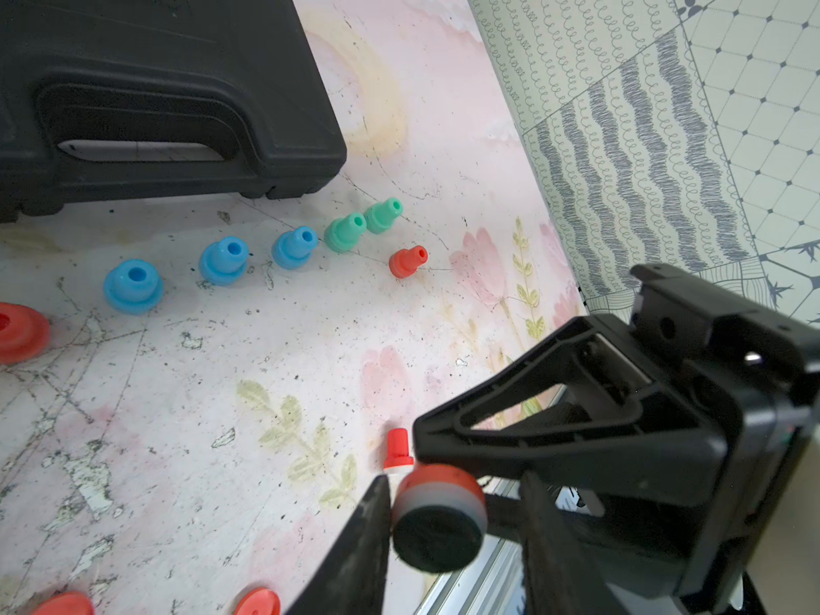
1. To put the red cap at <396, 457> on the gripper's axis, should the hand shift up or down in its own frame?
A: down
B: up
A: down
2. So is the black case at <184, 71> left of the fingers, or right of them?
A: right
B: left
B: left
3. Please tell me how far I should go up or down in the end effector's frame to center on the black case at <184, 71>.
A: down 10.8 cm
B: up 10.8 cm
B: up 10.8 cm
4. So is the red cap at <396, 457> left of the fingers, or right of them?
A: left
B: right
A: left
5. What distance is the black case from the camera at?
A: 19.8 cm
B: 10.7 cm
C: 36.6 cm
A: 19.8 cm
